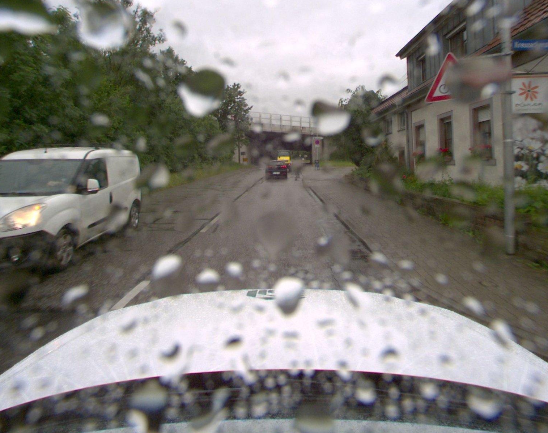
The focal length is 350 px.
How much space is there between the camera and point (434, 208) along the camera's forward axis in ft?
26.8

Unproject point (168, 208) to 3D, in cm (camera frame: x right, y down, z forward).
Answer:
(-327, -28, 1087)

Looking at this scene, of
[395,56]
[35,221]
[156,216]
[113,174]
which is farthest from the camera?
[156,216]

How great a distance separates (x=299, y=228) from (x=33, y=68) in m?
7.40

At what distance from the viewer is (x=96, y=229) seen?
6.03m

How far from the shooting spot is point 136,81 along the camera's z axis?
22.6m

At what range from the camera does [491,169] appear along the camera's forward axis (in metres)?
9.71

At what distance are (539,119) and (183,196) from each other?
38.1ft

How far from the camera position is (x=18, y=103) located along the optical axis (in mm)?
8983

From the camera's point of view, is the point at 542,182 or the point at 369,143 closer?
the point at 542,182

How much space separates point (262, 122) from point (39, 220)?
69.6 m

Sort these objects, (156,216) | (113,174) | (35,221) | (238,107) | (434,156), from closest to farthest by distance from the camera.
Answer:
(35,221)
(113,174)
(156,216)
(434,156)
(238,107)

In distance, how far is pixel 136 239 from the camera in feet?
21.9

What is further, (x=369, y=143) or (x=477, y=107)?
(x=369, y=143)

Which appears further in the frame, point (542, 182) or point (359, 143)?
point (359, 143)

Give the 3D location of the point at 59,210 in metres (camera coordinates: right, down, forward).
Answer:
(-2.98, -0.09, 4.87)

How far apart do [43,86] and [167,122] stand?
17.7 m

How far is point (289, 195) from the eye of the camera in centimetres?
1462

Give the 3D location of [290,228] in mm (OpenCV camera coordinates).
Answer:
(346, 218, 7839)

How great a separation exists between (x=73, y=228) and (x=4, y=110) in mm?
5358

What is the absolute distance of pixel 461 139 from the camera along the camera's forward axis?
1118 cm

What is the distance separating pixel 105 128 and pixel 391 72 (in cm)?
1387

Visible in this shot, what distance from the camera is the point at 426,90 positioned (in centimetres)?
504
